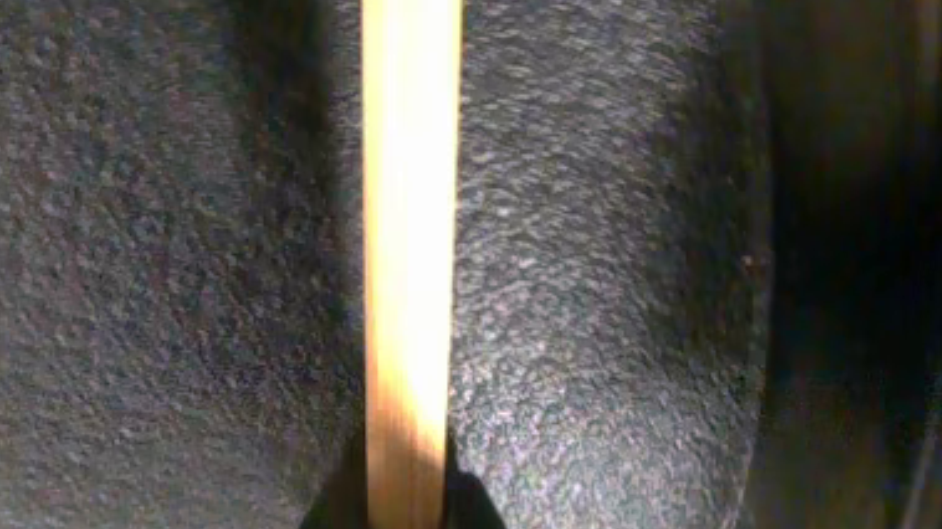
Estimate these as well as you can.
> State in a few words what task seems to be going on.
handling a thin wooden stick
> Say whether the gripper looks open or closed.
closed, or nearly so
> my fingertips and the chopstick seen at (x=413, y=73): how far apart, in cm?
I estimate 5.4 cm.
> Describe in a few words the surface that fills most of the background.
a dark, finely textured surface
